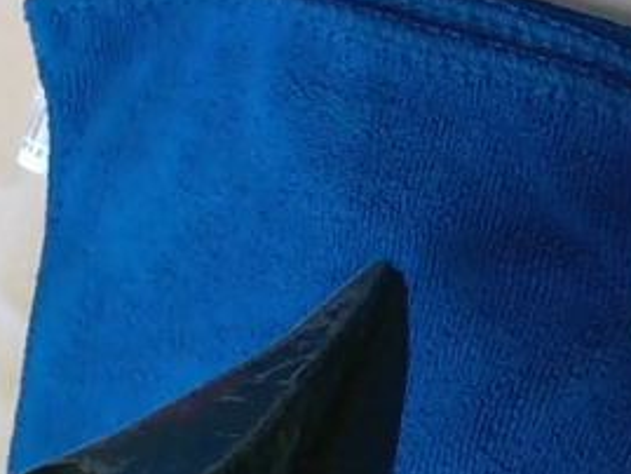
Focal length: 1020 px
1. Give me the depth of the spot at pixel 615,116.
(A) 136 millimetres (B) 224 millimetres (C) 368 millimetres (D) 607 millimetres
A
2. Give the 3D distance separating the spot at pixel 615,116 and the spot at pixel 392,242.
(A) 92 millimetres (B) 42 millimetres
B
3. Depth comparison between the spot at pixel 599,26 and the spot at pixel 392,242: which is farther?
(A) the spot at pixel 392,242 (B) the spot at pixel 599,26
A
4. Not the pixel distance, the real one: how far is the spot at pixel 324,468 from the spot at pixel 125,83?
(A) 111 millimetres (B) 166 millimetres
A
5. Is it more than 200 millimetres from the camera to the spot at pixel 324,468?
(A) Yes (B) No
B
6. Could you work out the distance between the spot at pixel 599,26 and the spot at pixel 214,66?
(A) 15 millimetres (B) 69 millimetres (C) 32 millimetres (D) 150 millimetres
B
